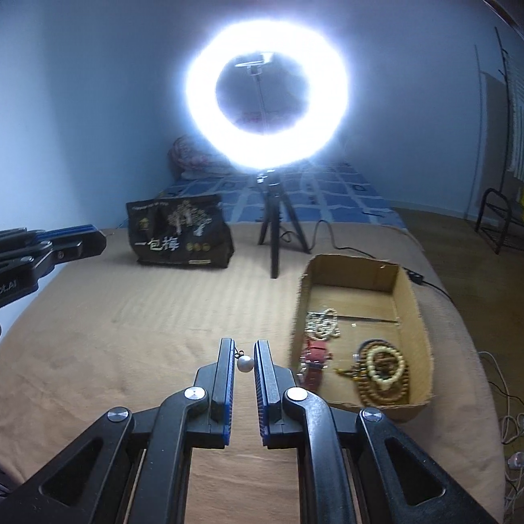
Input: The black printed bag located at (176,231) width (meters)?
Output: Around 0.144 m across.
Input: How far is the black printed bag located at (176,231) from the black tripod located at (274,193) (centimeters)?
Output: Straight line: 21.9 cm.
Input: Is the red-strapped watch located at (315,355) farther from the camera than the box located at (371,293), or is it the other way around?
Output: The box sits farther back.
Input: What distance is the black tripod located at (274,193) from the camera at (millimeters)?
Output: 443 mm or so.
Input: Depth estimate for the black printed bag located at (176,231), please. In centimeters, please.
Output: Maybe 51.0 cm.
